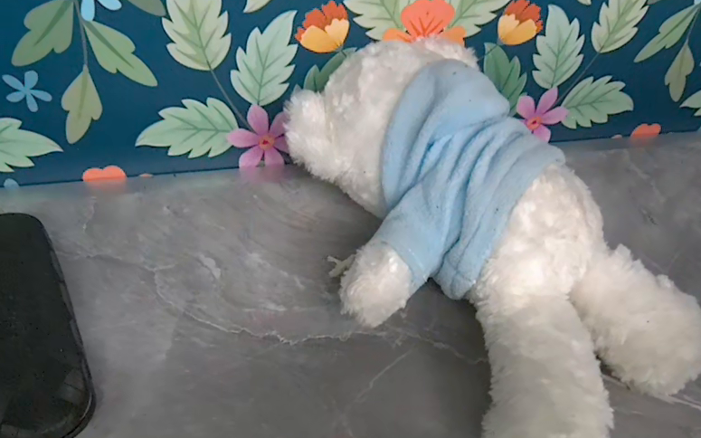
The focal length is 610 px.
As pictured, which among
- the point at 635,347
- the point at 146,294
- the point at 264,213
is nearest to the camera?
the point at 635,347

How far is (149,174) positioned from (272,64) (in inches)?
4.95

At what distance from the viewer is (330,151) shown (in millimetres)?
423

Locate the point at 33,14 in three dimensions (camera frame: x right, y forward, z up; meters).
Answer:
(-0.198, 0.416, 0.115)

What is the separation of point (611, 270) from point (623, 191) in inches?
7.00

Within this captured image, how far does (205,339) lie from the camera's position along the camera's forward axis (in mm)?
397

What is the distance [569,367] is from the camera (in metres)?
0.34

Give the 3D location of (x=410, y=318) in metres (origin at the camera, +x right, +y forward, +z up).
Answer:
(0.042, 0.425, -0.068)

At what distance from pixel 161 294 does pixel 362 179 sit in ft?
0.51

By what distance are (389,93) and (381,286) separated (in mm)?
118

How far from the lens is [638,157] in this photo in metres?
0.58

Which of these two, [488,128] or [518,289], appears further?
[488,128]

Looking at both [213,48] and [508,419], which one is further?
[213,48]

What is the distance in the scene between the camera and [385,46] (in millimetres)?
427

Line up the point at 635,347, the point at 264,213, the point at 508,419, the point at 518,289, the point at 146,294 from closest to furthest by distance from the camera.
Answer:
the point at 508,419
the point at 518,289
the point at 635,347
the point at 146,294
the point at 264,213

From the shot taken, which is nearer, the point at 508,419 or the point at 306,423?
the point at 508,419

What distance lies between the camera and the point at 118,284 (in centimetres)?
42.0

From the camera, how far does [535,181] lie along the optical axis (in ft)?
1.19

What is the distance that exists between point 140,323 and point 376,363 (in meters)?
0.16

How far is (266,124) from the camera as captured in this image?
500 mm

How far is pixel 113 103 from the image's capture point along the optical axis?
0.46 metres

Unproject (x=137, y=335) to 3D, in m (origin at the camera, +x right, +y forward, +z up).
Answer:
(-0.140, 0.395, -0.073)

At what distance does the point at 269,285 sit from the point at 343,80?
0.455 feet
